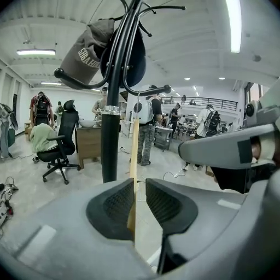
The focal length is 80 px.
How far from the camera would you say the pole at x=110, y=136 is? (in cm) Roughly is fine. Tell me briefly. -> The depth of the pole at x=110, y=136 is 21 cm.
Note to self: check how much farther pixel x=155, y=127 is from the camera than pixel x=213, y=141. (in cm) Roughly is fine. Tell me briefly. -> From the camera, pixel x=155, y=127 is more distant than pixel x=213, y=141 by 154 cm.
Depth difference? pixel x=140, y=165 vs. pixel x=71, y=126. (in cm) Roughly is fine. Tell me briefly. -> The distance from the camera to pixel x=140, y=165 exceeds that to pixel x=71, y=126 by 74 cm.
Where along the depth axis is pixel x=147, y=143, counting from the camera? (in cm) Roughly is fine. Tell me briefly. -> From the lens, pixel x=147, y=143 is about 164 cm away.
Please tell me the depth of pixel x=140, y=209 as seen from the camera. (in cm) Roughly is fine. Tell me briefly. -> The z-distance from the camera to pixel x=140, y=209 is 82 cm.
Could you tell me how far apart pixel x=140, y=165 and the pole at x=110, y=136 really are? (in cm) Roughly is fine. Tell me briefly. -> The real-world distance between pixel x=140, y=165 and the pole at x=110, y=136 is approximately 171 cm.
